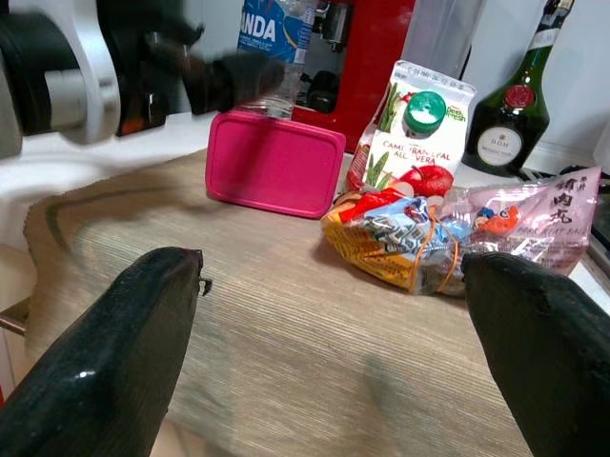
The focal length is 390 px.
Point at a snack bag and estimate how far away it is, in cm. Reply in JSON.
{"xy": [410, 151], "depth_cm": 28.4}
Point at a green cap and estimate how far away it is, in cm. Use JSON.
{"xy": [426, 109], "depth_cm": 27.7}
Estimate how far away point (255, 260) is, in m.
0.22
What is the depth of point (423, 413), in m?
0.18
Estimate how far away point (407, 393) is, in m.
0.18
